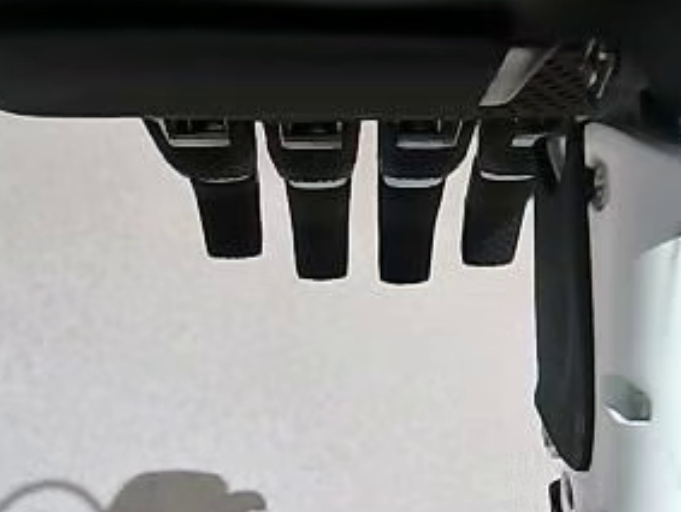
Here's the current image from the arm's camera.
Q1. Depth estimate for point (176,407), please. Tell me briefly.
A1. About 26.2 inches from the camera.

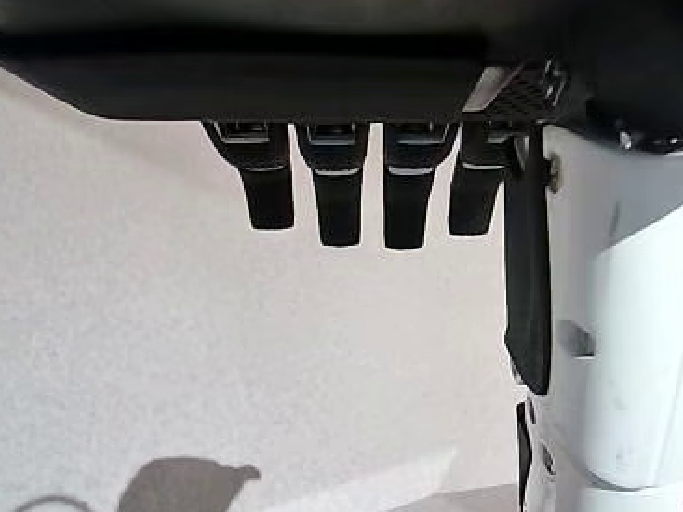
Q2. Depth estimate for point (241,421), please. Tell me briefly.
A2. About 27.0 inches from the camera.

